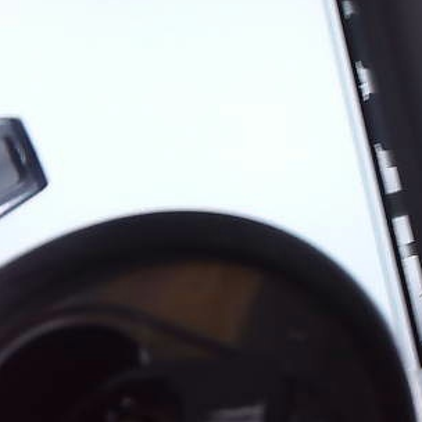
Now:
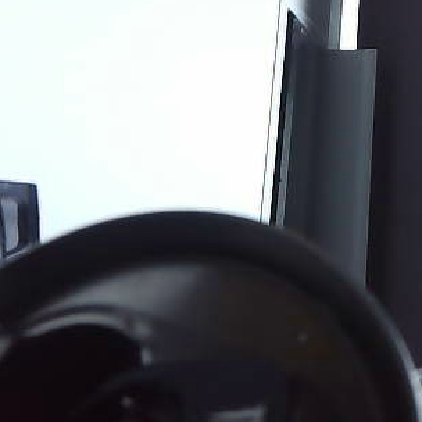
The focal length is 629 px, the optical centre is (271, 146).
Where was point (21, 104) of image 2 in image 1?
[52, 77]
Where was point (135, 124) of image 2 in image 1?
[180, 66]
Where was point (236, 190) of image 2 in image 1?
[317, 103]
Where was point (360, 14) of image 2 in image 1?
out of view
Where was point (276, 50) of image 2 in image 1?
out of view
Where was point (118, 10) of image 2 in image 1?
out of view
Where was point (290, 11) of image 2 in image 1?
out of view
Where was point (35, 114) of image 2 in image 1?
[70, 82]
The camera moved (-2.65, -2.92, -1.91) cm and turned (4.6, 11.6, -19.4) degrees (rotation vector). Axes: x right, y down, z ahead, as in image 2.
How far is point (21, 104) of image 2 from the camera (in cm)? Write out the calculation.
In image 1: (52, 77)
Lens distortion: small
Without the rotation = (52, 77) rotated by (-4.6, -11.6, 19.4) degrees = (-67, 26)
Shift in x = -67 - 21 = -88 px
Pixels from centre = -67 - 271 = -338 px
Depth = (focal length * move right - pixels from centre * move ahead) / shift = (629 * (-2.65) - (-338) * (-1.91)) / (-88) = (-1666.85 - 645.58) / (-88) = -2312.43 / (-88) = 26.3 cm
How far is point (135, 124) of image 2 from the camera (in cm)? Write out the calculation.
In image 1: (180, 66)
Lens distortion: small
Without the rotation = (180, 66) rotated by (-4.6, -11.6, 19.4) degrees = (73, 65)
Shift in x = 73 - 135 = -62 px
Pixels from centre = 73 - 271 = -198 px
Depth = (focal length * move right - pixels from centre * move ahead) / shift = (629 * (-2.65) - (-198) * (-1.91)) / (-62) = (-1666.85 - 378.18) / (-62) = -2045.03 / (-62) = 33.0 cm
